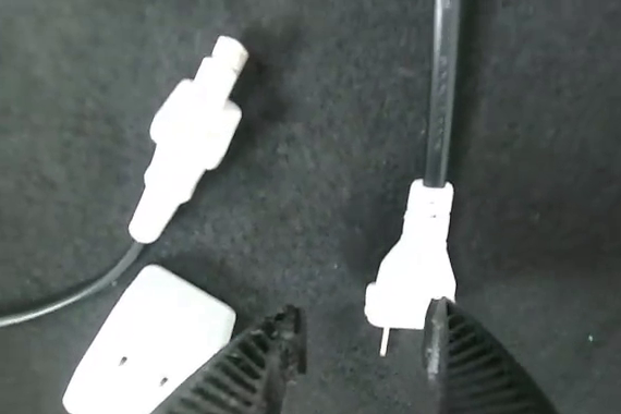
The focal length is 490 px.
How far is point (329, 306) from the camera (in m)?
0.141
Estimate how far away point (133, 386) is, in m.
0.133
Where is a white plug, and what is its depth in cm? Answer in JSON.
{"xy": [415, 272], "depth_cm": 12.7}
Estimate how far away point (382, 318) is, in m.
0.134
